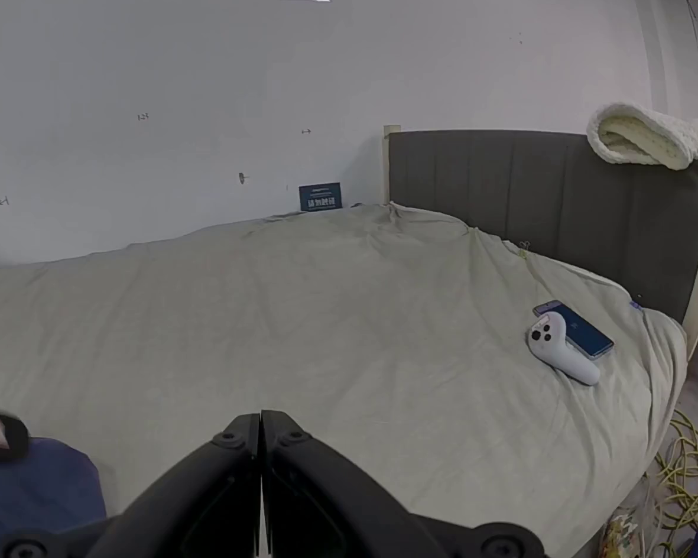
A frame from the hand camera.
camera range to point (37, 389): 31.5 centimetres
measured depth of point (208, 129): 105.9 centimetres
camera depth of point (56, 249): 93.4 centimetres
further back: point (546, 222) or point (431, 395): Point (546, 222)
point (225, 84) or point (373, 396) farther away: Point (225, 84)
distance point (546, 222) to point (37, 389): 99.1 centimetres
